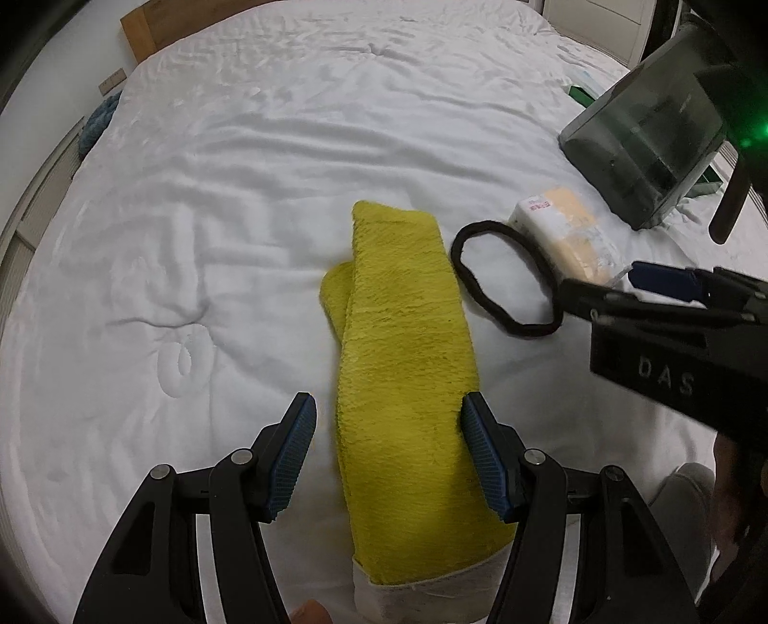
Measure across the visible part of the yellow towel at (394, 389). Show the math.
Real size: about 6.1 cm
Endpoints: (337, 403), (476, 371)
Size in the image = sqrt((476 - 337)^2 + (403 - 371)^2) = 143 px
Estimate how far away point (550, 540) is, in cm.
4.2
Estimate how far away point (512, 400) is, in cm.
13.4
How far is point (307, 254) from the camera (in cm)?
17.1
